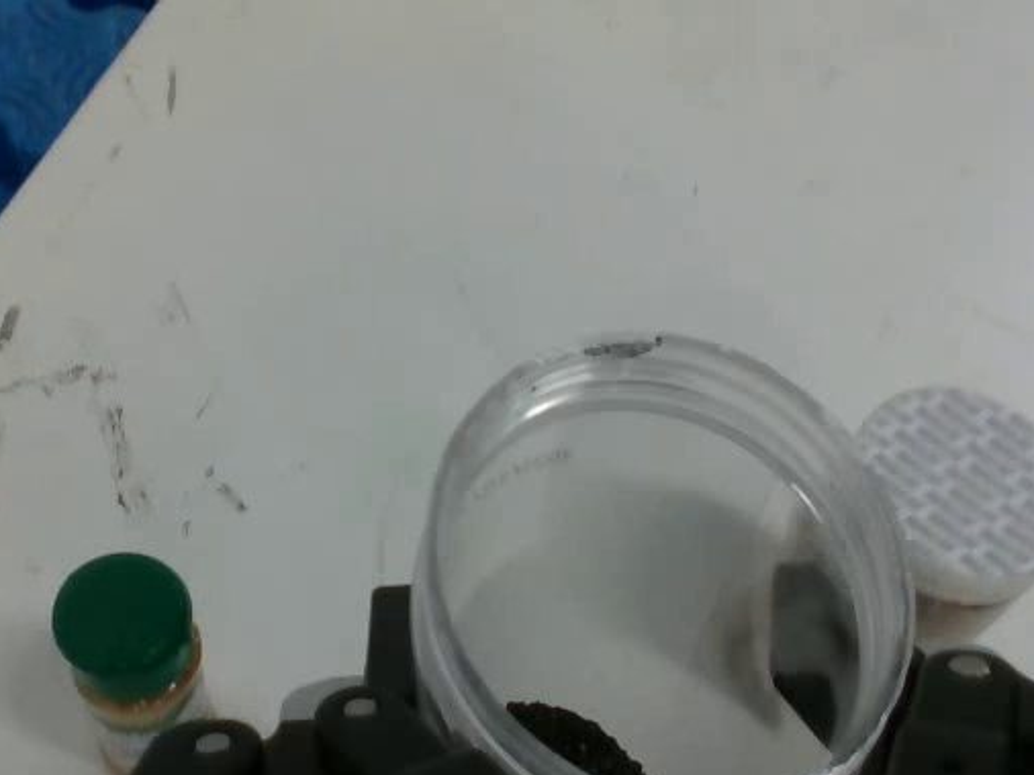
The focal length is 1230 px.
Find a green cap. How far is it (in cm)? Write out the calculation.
Position in the image: (121, 618)
Opposite edges: (121, 555), (121, 700)
Size in pixels = 700 - 555 = 145 px
Actual size ≈ 3.9 cm
Depth = focal length * actual size / size in pixels = 1230 * 3.9 / 145 = 33.1 cm
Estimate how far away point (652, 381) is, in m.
0.197
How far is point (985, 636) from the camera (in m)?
0.456
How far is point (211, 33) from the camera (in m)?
0.603
